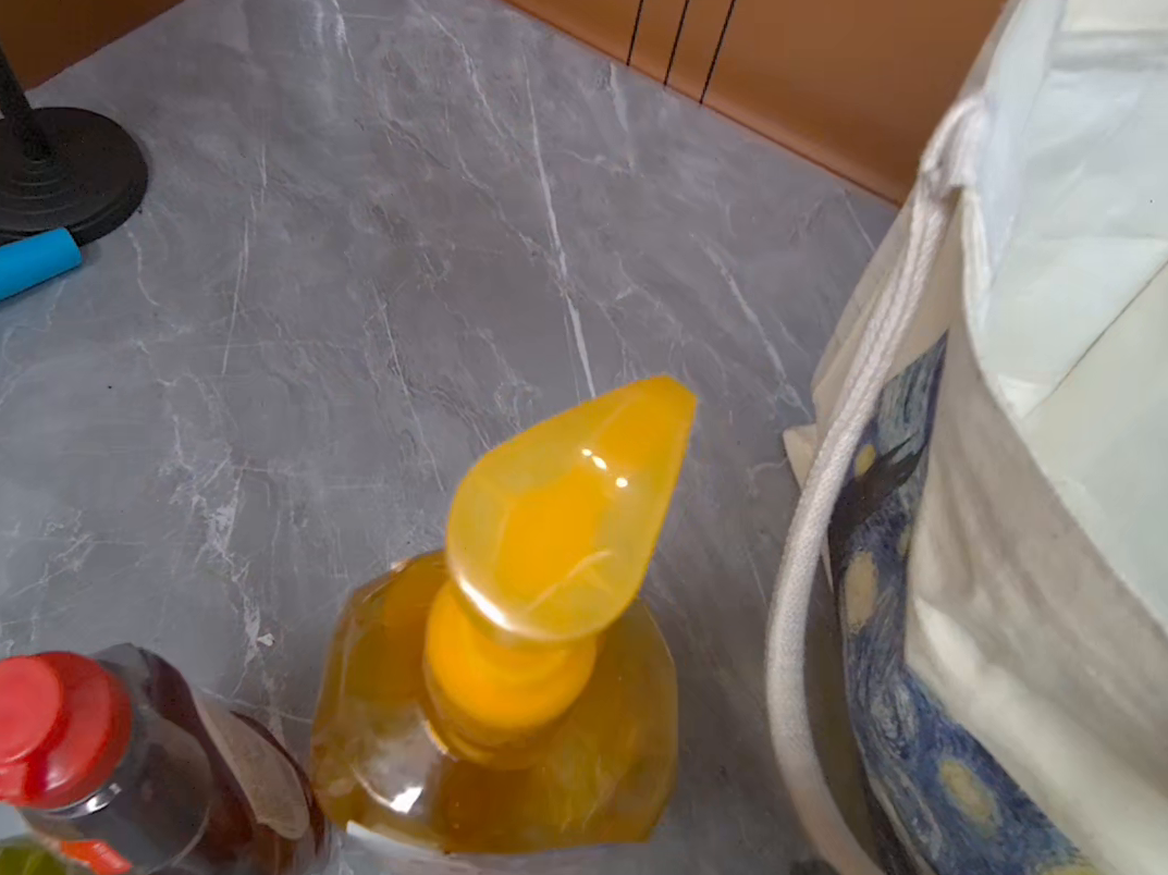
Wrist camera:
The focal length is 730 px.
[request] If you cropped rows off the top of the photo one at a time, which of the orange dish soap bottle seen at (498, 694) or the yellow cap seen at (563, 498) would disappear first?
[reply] the yellow cap
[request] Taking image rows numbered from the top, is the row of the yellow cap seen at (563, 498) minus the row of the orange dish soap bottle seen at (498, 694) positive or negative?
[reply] negative
